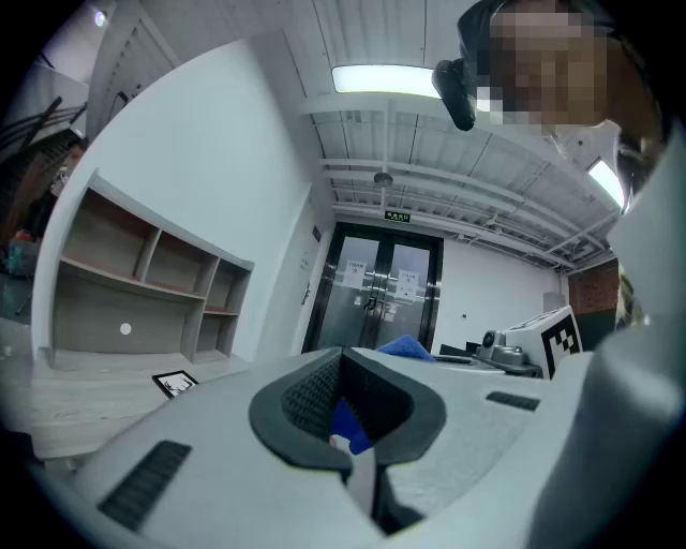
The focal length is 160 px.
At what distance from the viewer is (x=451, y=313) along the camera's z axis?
2169 millimetres

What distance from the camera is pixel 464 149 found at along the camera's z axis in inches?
46.33

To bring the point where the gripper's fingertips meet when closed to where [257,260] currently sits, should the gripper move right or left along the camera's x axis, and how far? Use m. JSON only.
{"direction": "left", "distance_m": 0.625}

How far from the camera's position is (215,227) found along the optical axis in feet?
2.394

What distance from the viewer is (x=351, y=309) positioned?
8.155 ft

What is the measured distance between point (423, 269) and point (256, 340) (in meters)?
2.488

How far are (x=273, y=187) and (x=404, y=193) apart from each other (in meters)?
1.749

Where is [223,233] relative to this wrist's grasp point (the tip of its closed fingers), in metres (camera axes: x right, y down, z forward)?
(-0.676, -0.276, 0.675)

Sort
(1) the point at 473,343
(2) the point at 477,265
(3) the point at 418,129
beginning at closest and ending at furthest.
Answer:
1. (3) the point at 418,129
2. (1) the point at 473,343
3. (2) the point at 477,265

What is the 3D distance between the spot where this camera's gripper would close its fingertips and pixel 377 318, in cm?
243.5

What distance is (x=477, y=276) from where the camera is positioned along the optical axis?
2237mm

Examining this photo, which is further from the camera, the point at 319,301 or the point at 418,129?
the point at 319,301

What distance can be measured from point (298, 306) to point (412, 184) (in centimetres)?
207.7

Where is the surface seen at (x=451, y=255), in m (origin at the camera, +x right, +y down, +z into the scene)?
(1.829, -0.281, 2.386)

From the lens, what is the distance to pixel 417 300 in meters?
2.373

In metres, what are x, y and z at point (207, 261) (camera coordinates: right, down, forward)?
(-0.679, -0.058, 0.681)

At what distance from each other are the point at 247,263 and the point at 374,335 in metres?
2.059

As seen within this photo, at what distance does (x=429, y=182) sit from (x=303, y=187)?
4.680ft

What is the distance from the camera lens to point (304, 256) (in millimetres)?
1942

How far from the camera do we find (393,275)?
252.1 cm

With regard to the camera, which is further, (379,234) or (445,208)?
(379,234)

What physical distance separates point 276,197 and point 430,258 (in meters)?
2.427

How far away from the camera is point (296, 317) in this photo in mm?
2017

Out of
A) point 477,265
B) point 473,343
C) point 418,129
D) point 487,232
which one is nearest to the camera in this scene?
point 418,129

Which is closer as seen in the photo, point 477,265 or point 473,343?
point 473,343

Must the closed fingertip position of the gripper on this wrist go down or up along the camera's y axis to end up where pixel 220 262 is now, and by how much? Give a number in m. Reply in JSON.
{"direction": "up", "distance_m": 0.112}

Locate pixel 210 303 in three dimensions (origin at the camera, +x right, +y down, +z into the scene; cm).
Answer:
(-75.5, 18.1, 77.7)
